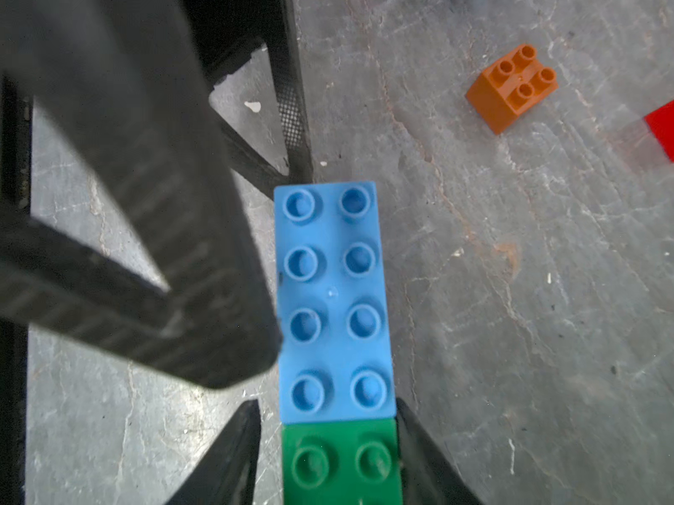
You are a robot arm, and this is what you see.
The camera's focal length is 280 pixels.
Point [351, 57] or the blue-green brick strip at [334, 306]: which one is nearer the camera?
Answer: The blue-green brick strip at [334, 306] is closer to the camera.
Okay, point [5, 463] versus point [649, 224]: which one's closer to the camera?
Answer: Point [5, 463] is closer.
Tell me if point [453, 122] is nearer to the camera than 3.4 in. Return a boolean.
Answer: false
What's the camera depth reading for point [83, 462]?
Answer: About 5.4 in from the camera.
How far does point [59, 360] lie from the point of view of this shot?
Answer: It's 5.6 in away.
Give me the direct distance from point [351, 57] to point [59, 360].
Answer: roughly 9.3 in
